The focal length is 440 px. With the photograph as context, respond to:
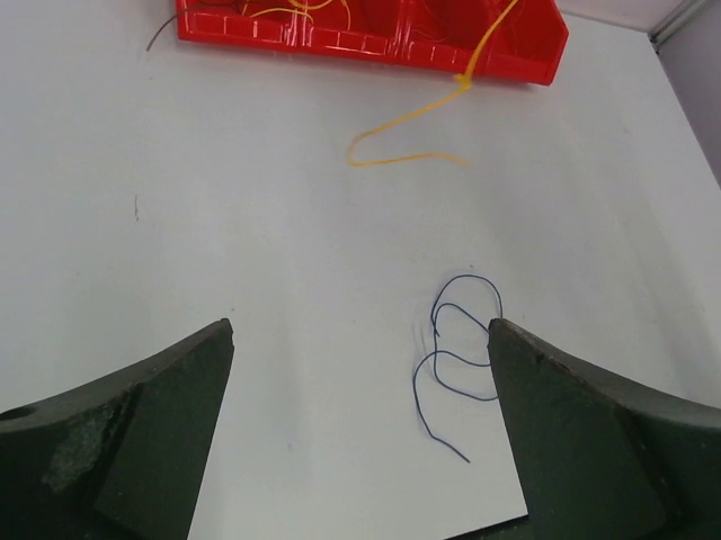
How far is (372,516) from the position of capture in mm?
362

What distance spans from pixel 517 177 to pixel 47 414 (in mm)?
567

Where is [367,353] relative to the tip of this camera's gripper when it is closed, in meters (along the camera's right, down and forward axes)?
(0.005, 0.057, 0.260)

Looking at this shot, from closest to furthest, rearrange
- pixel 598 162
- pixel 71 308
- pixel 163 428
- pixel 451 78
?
pixel 163 428 → pixel 71 308 → pixel 451 78 → pixel 598 162

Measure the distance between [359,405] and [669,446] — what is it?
13.61 inches

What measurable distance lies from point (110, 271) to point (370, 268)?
230 millimetres

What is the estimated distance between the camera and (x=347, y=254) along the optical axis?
0.439m

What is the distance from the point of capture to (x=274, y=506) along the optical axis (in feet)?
1.116

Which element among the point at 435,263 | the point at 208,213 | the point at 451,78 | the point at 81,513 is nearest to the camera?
the point at 81,513

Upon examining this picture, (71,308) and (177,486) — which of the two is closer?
(177,486)

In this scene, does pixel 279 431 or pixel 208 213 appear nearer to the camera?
pixel 279 431

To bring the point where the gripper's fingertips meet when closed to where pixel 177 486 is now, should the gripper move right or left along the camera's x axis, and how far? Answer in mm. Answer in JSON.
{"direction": "left", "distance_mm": 43}

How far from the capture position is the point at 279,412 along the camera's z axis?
14.40 inches

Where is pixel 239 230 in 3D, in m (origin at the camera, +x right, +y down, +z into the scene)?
(-0.117, -0.041, 0.410)

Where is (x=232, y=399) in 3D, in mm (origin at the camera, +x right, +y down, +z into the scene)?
(-107, 103, 357)

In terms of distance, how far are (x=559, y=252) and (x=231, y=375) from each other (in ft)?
1.333

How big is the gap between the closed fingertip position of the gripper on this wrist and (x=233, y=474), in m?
0.254

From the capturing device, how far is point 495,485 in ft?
1.338

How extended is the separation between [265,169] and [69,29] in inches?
9.04

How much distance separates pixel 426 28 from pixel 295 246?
38.5cm

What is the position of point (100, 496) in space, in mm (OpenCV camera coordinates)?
(-45, 38, 75)

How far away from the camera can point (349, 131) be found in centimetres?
49.5

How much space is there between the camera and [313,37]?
0.471 m

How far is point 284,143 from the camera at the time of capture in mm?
461

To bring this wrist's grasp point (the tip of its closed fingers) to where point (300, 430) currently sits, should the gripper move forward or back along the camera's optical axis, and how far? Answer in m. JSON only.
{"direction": "forward", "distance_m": 0.217}

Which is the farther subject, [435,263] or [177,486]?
[435,263]

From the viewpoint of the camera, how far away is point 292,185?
446mm
